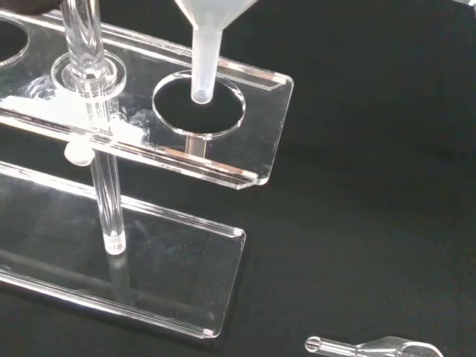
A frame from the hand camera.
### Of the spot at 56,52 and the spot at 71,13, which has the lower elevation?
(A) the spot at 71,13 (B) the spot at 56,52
B

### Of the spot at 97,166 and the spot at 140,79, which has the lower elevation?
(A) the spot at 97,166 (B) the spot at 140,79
A

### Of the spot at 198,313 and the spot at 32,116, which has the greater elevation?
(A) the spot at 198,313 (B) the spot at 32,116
B

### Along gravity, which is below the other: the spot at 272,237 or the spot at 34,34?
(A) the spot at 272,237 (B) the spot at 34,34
A

